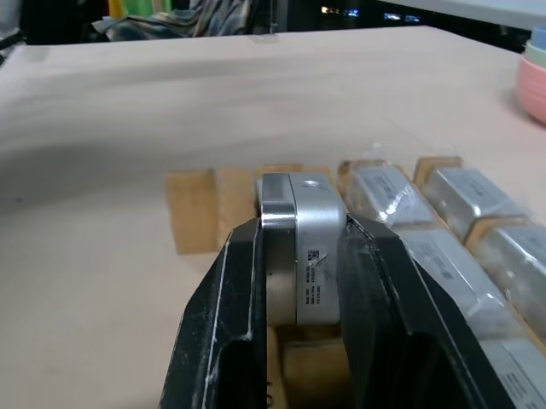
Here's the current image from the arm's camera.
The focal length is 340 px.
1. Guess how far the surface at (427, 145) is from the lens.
29.3 centimetres
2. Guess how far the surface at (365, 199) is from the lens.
14.5 centimetres
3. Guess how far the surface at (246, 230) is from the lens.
8.3 centimetres
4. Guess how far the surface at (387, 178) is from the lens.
15.3 centimetres
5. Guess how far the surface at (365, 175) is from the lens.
15.5 centimetres
